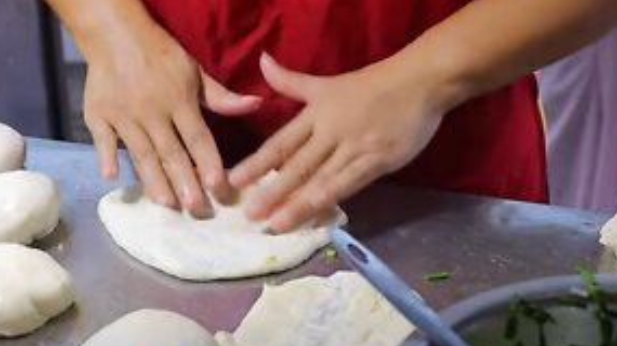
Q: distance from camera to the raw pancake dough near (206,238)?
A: 131.3 cm
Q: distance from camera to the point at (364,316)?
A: 119.9 cm
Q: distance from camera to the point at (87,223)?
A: 137.0 cm
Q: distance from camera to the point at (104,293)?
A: 128.1 cm
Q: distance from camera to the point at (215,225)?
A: 133.5 cm
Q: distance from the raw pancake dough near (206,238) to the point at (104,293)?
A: 9.4 cm
